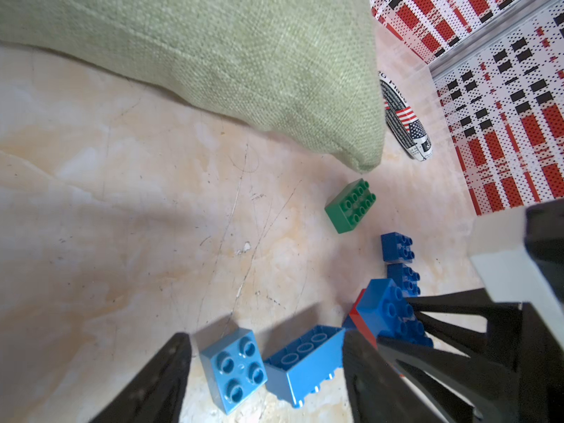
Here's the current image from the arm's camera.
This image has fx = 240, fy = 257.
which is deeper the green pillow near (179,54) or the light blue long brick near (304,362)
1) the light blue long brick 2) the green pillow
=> 1) the light blue long brick
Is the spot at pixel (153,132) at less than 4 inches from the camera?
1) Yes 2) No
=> 2) No
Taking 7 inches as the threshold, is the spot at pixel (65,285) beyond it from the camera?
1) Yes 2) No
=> 2) No
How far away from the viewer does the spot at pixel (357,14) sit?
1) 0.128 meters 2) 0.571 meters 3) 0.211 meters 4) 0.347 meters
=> 1) 0.128 meters
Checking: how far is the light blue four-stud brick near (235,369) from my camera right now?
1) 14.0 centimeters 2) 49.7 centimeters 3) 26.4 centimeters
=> 1) 14.0 centimeters
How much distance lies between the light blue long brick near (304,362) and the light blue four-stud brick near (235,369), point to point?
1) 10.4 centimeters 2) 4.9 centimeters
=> 2) 4.9 centimeters
